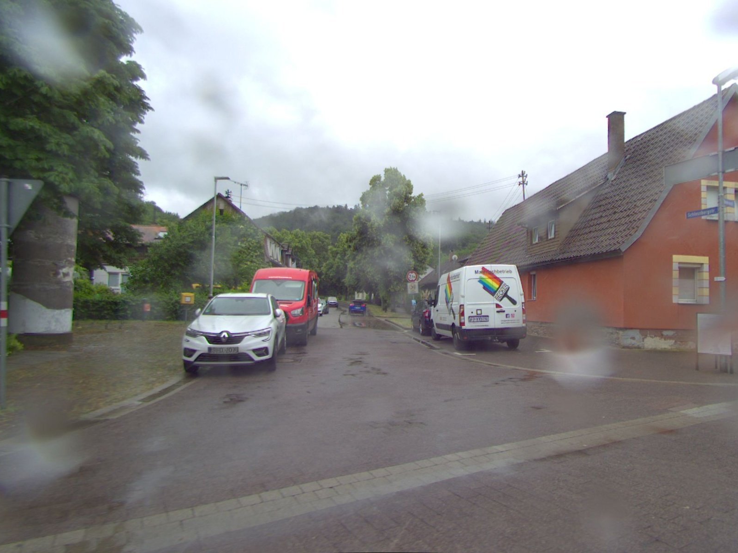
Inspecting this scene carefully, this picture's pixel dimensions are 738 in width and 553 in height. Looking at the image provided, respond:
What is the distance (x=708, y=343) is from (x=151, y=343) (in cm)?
1376

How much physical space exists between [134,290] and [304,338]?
42.0 feet

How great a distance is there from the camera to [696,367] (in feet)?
32.1

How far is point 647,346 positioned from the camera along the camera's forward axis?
1251 centimetres

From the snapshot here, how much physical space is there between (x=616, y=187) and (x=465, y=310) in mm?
8063

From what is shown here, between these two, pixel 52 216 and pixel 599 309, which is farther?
pixel 599 309

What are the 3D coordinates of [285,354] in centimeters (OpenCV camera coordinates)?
(-203, 183, 1120)

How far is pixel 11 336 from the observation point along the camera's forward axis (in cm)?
1025

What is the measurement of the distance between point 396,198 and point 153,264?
1041 inches

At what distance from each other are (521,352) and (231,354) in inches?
297

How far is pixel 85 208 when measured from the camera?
1757 cm

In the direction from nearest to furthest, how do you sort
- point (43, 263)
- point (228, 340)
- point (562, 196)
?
point (228, 340)
point (43, 263)
point (562, 196)

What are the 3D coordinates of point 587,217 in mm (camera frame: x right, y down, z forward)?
(8262, -2139, 16766)

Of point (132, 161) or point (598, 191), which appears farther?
point (598, 191)

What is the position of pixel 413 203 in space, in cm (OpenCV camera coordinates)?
(448, -701, 4552)

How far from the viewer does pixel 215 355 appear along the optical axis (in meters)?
8.58

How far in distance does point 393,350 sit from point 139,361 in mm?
6032

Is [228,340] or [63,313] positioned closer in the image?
[228,340]

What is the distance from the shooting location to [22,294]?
12022mm

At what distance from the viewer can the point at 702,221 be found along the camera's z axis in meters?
13.6

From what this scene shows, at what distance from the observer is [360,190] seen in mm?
49540

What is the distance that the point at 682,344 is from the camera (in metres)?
13.3

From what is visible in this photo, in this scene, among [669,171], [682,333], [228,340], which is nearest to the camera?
[228,340]
